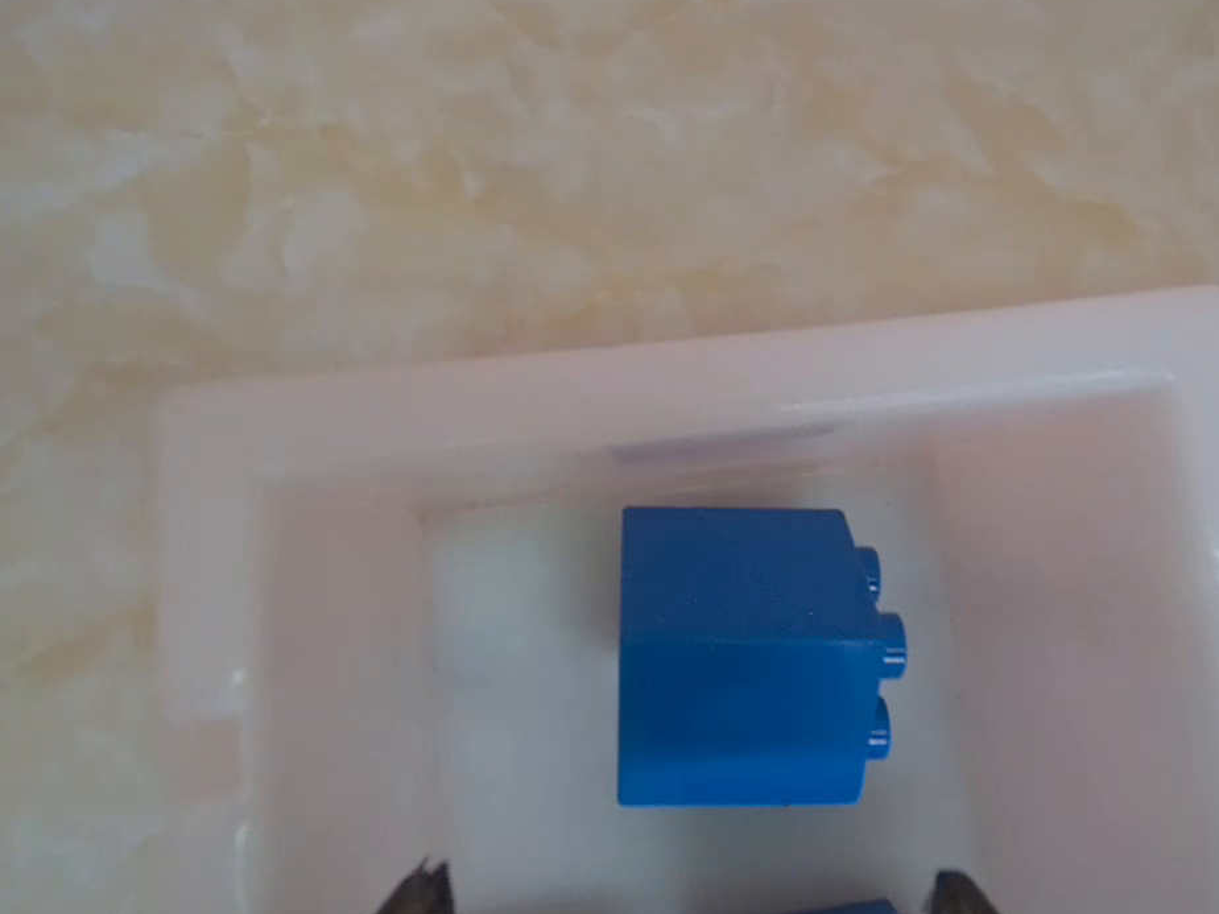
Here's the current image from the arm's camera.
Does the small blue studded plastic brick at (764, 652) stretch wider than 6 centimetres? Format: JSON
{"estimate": false}
